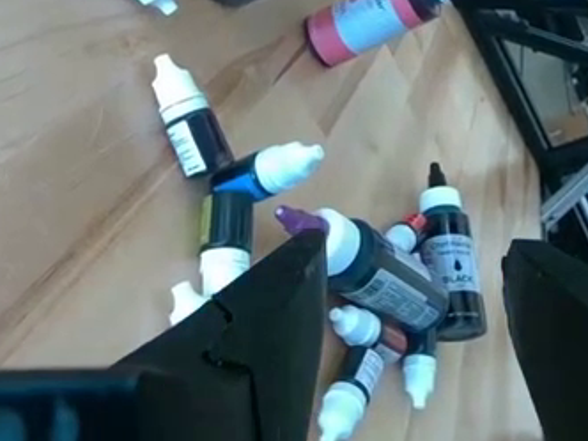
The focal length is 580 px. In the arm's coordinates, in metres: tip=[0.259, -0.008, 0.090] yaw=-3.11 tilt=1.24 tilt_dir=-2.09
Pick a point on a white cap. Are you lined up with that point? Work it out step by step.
White cap: at (286, 162)
Going straight down, the gripper lands at: (131, 331)
Error right in the image ≈ 0.022 m
Error up in the image ≈ 0.054 m
Image right, in the arm's axes = (cos(yaw), sin(yaw)) = (cos(-3.11), sin(-3.11)) = (-1.000, -0.032)
Image up, in the arm's axes = (-sin(yaw), cos(yaw)) = (0.032, -1.000)
Move = error right × image right + error up × image up = 0.022 × (-1.000, -0.032) + 0.054 × (0.032, -1.000) = (-0.020, -0.055) m
Target = tip + move = (0.259, -0.008) + (-0.020, -0.055) = (0.239, -0.063) m
Length of the move = √((-0.020)² + (-0.055)²) = 0.059 m
Lined up (within 0.02 m)? 0.059 ≥ 0.02, so no
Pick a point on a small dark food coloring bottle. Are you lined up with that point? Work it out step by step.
Small dark food coloring bottle: at (376, 275)
Going straight down, the gripper lands at: (131, 331)
Error right in the image ≈ 0.085 m
Error up in the image ≈ 0.039 m
Image right, in the arm's axes = (cos(yaw), sin(yaw)) = (cos(-3.11), sin(-3.11)) = (-1.000, -0.032)
Image up, in the arm's axes = (-sin(yaw), cos(yaw)) = (0.032, -1.000)
Move = error right × image right + error up × image up = 0.085 × (-1.000, -0.032) + 0.039 × (0.032, -1.000) = (-0.084, -0.042) m
Target = tip + move = (0.259, -0.008) + (-0.084, -0.042) = (0.175, -0.050) m
Length of the move = √((-0.084)² + (-0.042)²) = 0.094 m
Lined up (within 0.02 m)? 0.094 ≥ 0.02, so no
